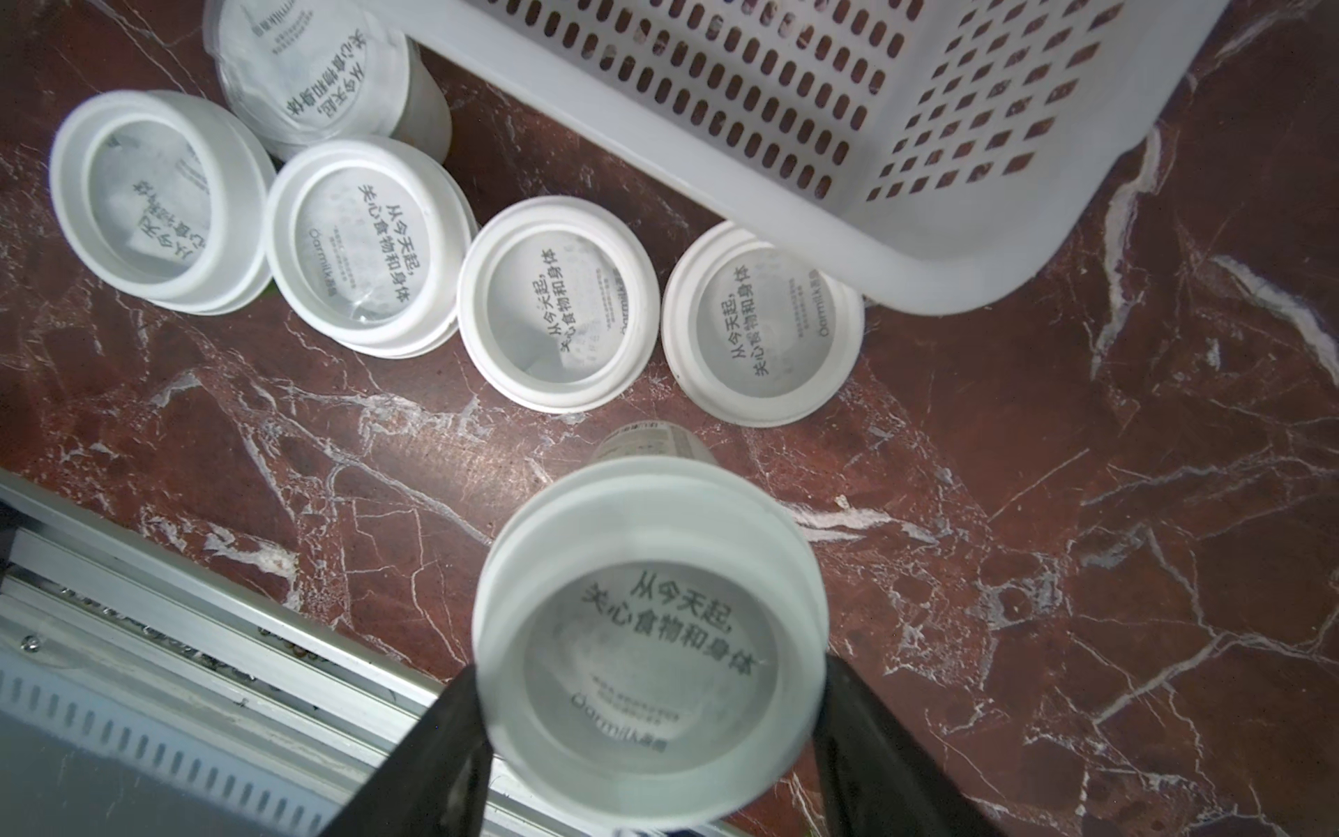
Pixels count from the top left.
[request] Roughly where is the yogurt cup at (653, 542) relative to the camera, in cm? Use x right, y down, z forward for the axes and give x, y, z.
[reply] (-0.1, 2.0, 7.7)
